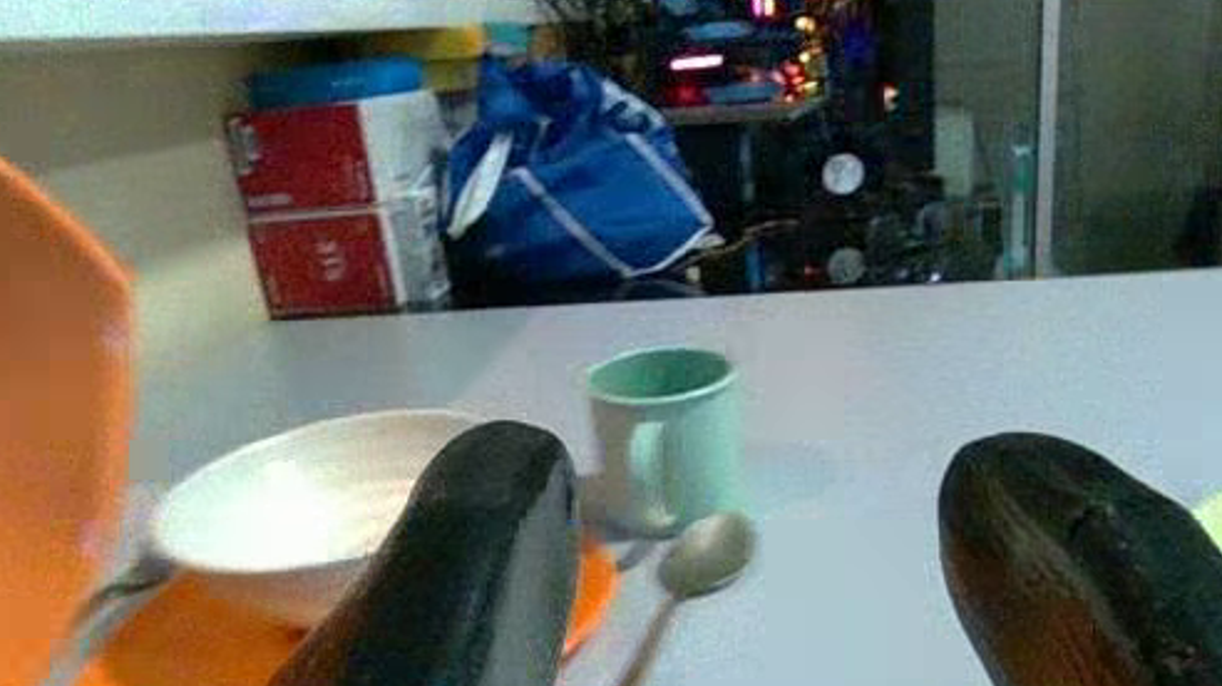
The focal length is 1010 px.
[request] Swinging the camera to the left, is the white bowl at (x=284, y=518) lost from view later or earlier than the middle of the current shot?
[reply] later
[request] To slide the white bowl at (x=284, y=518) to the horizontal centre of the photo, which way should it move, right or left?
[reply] right
